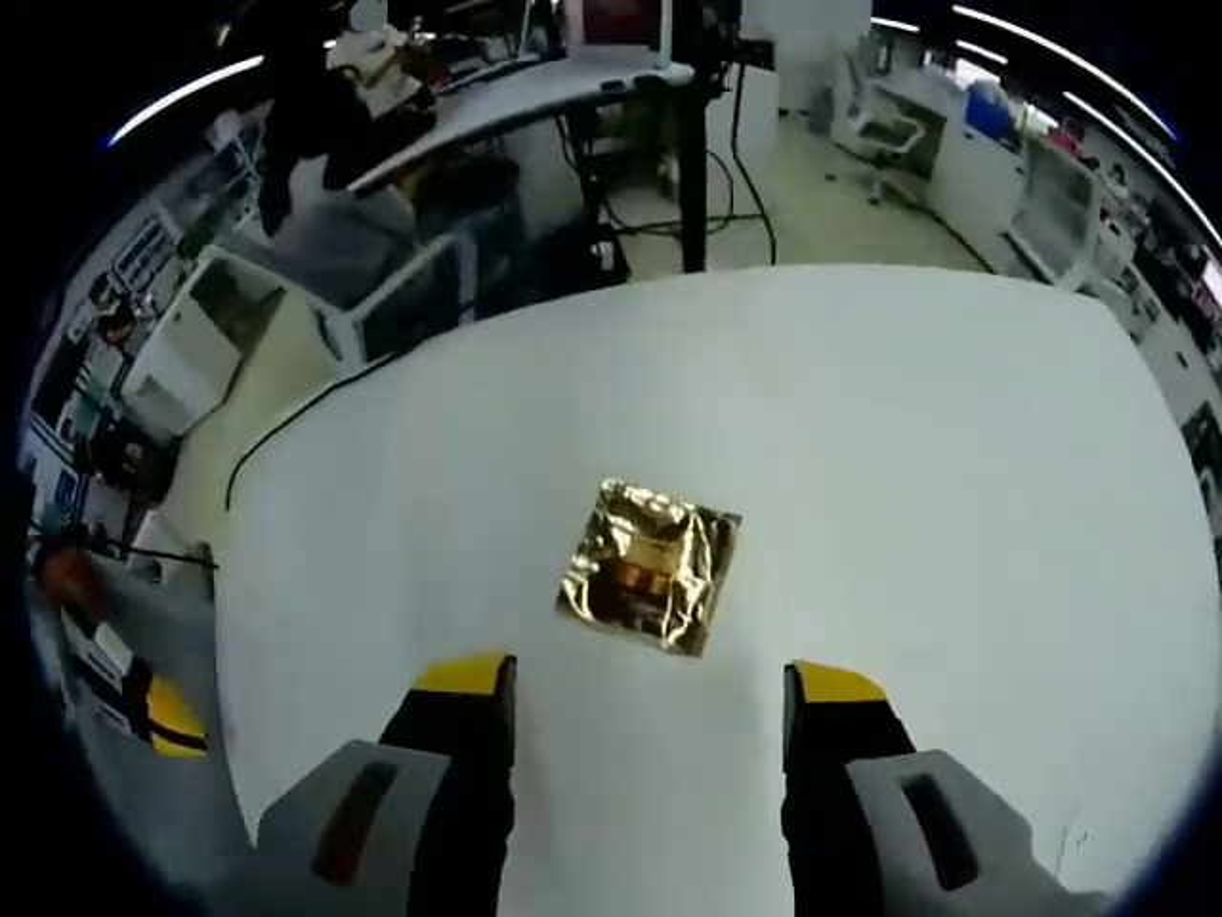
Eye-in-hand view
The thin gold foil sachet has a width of 61 mm.
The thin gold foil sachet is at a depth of 163 mm.
